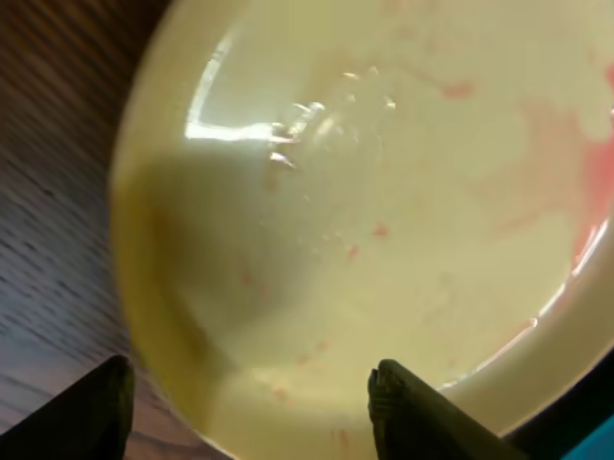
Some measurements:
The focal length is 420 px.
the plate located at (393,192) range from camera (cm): 12.9
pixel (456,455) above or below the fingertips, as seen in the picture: below
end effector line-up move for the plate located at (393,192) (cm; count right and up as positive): [4.4, 2.6]
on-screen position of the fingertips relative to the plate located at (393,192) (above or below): below
